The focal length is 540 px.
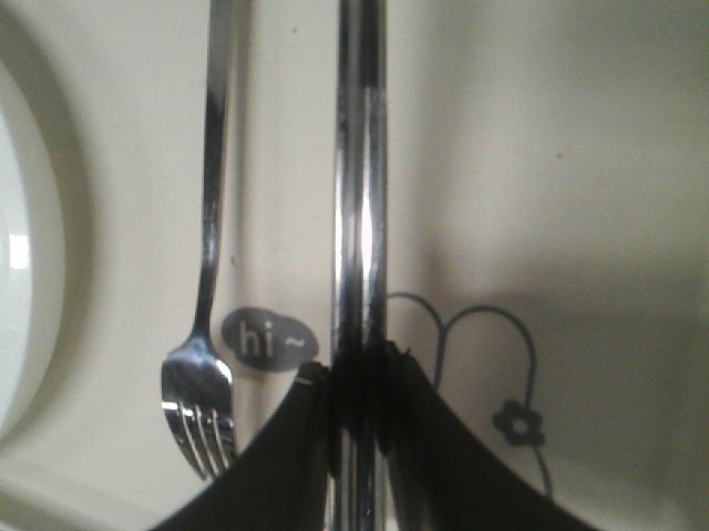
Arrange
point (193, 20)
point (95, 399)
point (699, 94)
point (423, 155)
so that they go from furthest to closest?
point (95, 399) → point (193, 20) → point (423, 155) → point (699, 94)

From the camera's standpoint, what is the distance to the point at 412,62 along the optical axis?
0.140 metres

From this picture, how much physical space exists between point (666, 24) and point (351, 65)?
0.071 m

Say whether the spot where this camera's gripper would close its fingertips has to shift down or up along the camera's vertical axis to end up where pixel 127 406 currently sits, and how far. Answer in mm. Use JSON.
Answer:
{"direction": "down", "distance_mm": 19}

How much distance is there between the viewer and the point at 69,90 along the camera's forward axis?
0.180 meters

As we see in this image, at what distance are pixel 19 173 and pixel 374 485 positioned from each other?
143 mm

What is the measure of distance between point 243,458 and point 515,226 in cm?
8.6

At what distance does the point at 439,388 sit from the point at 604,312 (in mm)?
45

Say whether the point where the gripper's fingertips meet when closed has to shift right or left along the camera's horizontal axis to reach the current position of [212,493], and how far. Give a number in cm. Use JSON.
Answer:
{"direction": "left", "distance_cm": 2.1}

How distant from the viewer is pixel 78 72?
0.585 ft

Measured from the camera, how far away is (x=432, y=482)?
7.1cm

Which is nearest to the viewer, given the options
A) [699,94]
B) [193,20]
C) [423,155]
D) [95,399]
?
[699,94]

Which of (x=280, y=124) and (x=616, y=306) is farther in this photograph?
(x=280, y=124)

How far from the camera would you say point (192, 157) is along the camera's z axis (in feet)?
0.545

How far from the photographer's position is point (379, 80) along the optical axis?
0.356ft

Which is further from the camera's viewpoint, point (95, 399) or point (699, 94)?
point (95, 399)

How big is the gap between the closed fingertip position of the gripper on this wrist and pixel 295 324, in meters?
0.047

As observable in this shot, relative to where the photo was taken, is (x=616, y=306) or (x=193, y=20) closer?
(x=616, y=306)

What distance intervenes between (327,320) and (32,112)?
124mm

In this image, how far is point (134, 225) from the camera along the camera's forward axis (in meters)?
0.176

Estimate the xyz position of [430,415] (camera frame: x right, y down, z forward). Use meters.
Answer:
(0.013, 0.026, 0.089)

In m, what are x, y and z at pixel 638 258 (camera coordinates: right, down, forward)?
(0.065, 0.001, 0.124)

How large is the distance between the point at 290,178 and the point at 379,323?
0.060 metres

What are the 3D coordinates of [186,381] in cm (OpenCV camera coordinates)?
(-4.8, 3.7, 16.0)

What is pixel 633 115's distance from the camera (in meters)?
0.123

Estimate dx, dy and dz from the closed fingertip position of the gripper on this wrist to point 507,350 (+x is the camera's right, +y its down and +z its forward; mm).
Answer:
(36, -8, 20)

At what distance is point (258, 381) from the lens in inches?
6.45
